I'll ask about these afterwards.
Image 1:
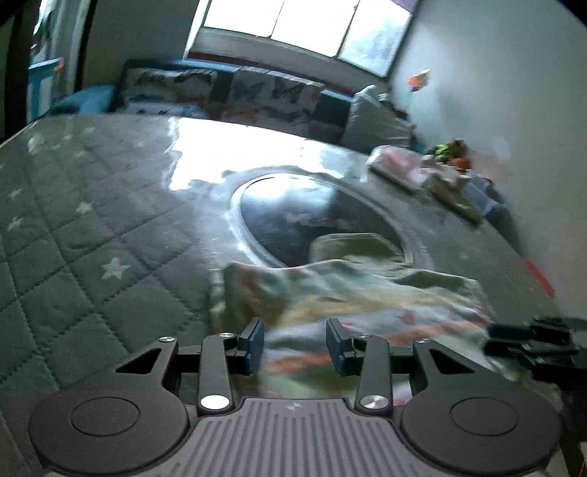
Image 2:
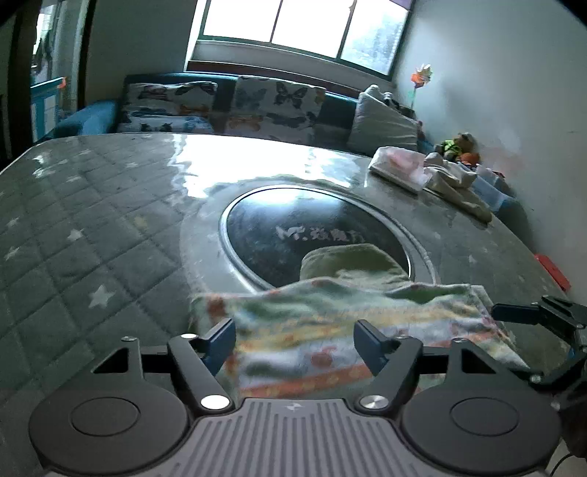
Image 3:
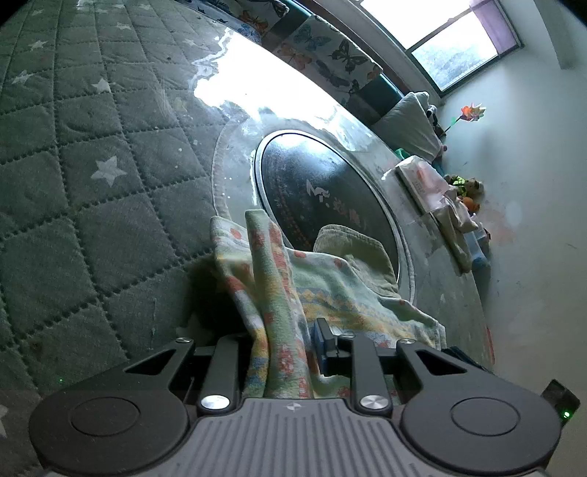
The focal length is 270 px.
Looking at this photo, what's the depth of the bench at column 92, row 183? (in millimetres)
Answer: 127 millimetres
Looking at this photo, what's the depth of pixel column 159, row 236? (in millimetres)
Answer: 149 millimetres
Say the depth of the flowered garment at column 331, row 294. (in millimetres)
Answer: 192 millimetres
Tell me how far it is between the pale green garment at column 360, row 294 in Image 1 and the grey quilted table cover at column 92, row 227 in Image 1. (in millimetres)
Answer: 246 millimetres
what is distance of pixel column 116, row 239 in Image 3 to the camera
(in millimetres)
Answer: 129 millimetres
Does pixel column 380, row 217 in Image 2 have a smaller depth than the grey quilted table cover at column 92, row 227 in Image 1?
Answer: nope
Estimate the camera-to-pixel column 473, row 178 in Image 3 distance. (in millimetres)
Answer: 1835 millimetres
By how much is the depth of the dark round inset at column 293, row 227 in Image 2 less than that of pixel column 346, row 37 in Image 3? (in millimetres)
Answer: 952 millimetres
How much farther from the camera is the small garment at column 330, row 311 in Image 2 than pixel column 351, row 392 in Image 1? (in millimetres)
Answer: 49 millimetres
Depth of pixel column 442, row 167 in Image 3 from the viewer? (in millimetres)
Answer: 2118 millimetres
